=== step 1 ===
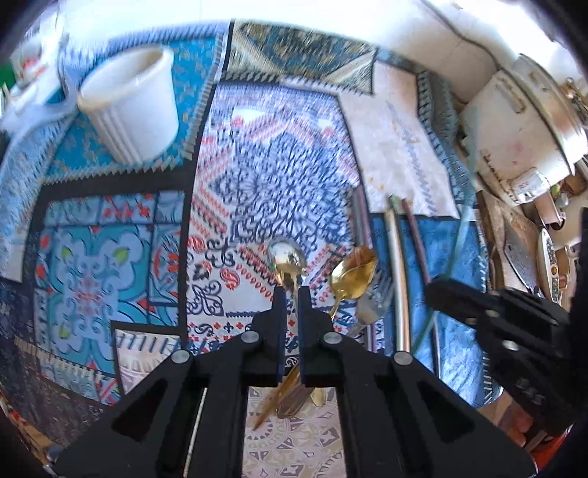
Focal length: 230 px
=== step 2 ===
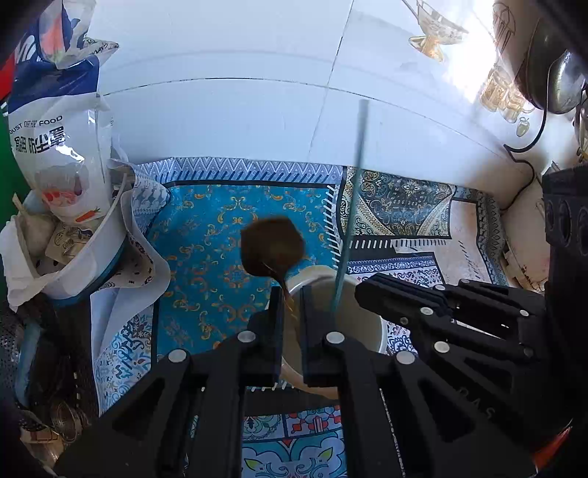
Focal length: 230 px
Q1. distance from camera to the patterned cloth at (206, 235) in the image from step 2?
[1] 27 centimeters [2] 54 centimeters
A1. 1

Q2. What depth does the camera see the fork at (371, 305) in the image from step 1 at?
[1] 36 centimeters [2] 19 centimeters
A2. 2

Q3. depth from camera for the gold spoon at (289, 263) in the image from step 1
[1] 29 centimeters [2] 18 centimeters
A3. 2

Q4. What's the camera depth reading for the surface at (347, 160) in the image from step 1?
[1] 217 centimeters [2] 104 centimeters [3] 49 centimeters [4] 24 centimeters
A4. 4

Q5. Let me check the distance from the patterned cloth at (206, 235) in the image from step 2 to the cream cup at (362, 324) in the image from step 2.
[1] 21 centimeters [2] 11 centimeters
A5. 1

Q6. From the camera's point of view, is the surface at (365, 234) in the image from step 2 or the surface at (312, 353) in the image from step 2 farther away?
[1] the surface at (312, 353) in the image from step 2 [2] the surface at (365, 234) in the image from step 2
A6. 2

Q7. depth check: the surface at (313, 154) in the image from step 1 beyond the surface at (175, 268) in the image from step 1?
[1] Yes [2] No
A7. 1

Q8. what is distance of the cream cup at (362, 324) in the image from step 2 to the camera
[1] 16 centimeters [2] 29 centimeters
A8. 1

